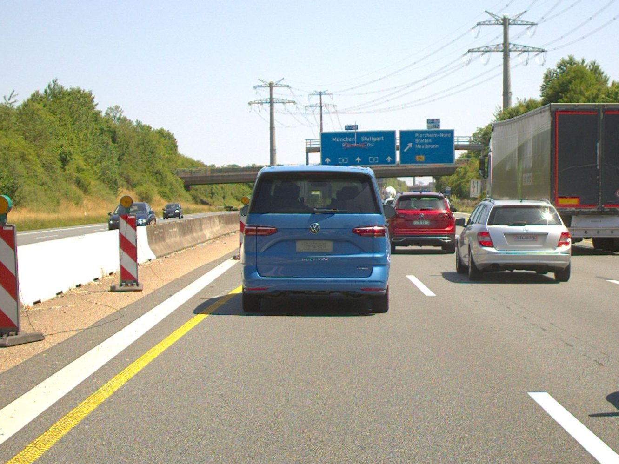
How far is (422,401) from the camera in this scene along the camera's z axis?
1156 cm

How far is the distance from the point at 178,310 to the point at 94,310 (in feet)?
3.54

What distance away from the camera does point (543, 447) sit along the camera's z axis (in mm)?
9685

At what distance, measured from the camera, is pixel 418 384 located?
12667mm

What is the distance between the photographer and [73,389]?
12291mm

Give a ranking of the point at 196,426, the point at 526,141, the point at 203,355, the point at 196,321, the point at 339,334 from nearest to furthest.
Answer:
1. the point at 196,426
2. the point at 203,355
3. the point at 339,334
4. the point at 196,321
5. the point at 526,141

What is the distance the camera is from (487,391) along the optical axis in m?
12.3

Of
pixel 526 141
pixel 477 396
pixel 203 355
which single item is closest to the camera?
pixel 477 396

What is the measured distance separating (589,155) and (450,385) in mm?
28523

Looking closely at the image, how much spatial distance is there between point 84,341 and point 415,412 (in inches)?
231

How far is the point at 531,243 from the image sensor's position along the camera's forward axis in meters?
26.9

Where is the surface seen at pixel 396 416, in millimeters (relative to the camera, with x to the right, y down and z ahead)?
(602, 1264, 10973)

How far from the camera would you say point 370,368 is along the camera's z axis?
13.9 m

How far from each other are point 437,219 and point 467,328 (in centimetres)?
2286

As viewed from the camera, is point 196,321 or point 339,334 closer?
point 339,334

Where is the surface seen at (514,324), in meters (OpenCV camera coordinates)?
(2.38, 1.07, 18.51)

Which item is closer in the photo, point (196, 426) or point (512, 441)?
point (512, 441)

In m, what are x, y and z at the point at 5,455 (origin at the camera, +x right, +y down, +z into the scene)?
(-1.75, 1.28, 9.26)

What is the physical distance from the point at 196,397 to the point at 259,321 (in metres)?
7.29

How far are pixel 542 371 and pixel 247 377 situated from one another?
8.46 feet

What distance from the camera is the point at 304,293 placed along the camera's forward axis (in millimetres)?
20511

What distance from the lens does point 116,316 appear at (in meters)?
19.5

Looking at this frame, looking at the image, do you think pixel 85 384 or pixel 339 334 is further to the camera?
pixel 339 334
